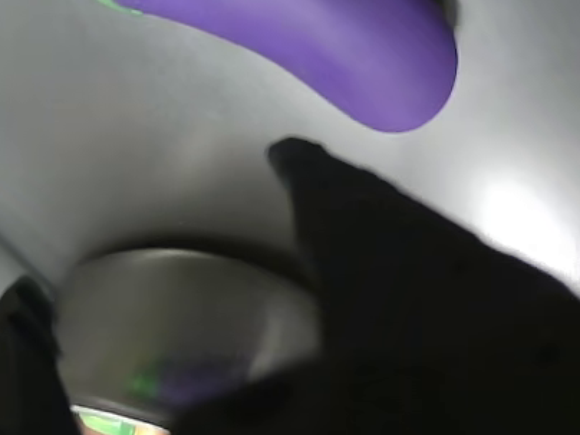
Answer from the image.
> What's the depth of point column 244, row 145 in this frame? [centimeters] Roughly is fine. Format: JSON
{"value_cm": 23}
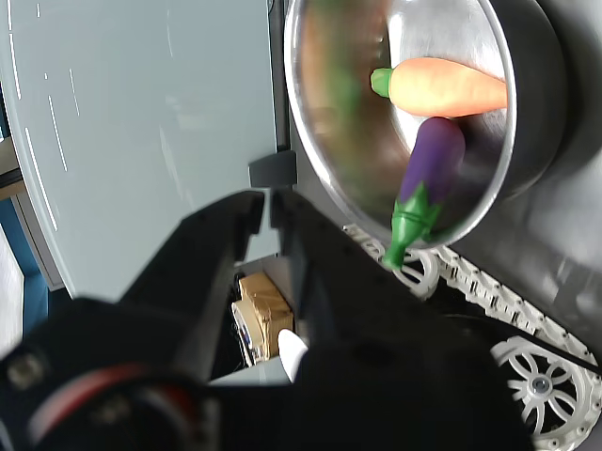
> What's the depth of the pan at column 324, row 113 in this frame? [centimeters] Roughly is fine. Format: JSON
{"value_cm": 33}
